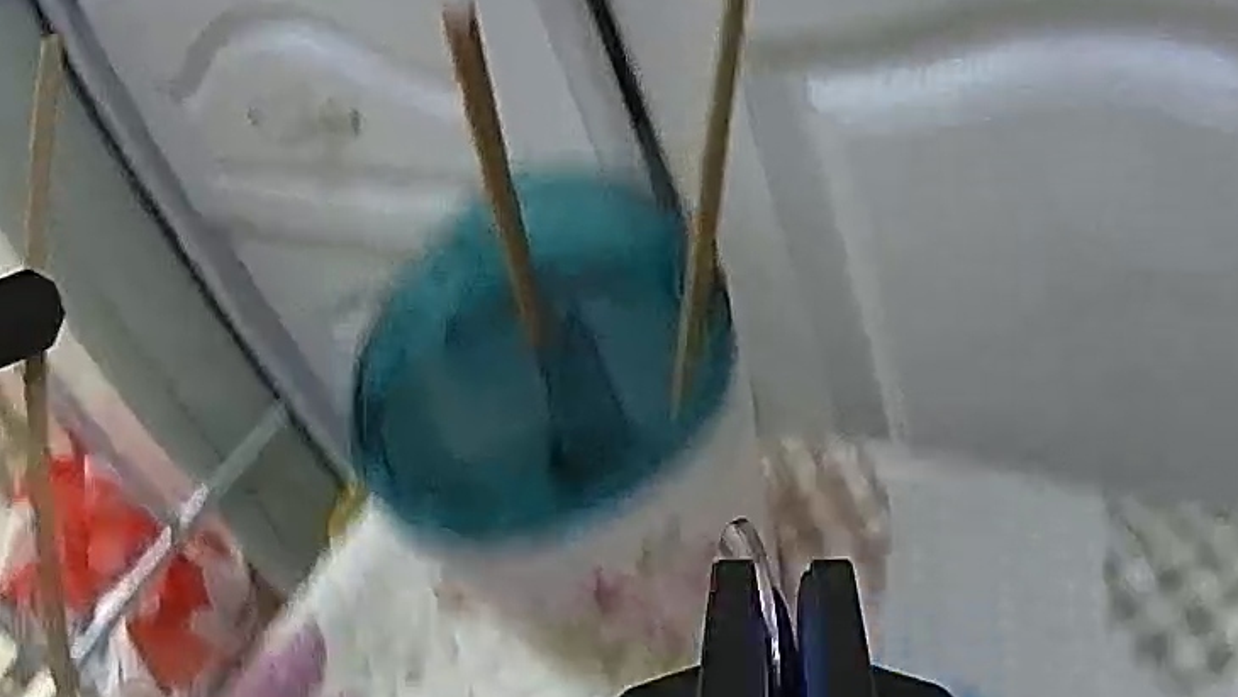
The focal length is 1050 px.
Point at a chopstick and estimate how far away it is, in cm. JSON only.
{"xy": [524, 292], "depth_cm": 32.7}
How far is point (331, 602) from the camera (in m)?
0.400
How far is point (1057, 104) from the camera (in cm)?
36.3
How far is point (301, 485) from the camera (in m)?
0.923
